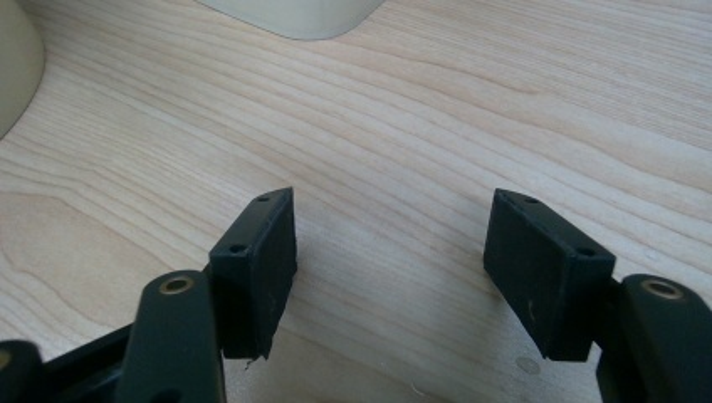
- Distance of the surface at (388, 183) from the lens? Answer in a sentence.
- The photo places the surface at (388, 183) at a depth of 0.122 m.
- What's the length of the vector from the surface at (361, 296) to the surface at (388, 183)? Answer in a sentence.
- Measured point to point, the surface at (361, 296) and the surface at (388, 183) are 0.039 m apart.
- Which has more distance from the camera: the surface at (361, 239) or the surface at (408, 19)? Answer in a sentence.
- Of the two, the surface at (408, 19) and the surface at (361, 239), the farther is the surface at (408, 19).
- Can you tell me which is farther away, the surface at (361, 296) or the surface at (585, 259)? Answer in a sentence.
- As for the surface at (361, 296) and the surface at (585, 259), the farther away is the surface at (361, 296).
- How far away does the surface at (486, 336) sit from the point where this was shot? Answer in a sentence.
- As far as I can tell, the surface at (486, 336) is 0.098 m from the camera.
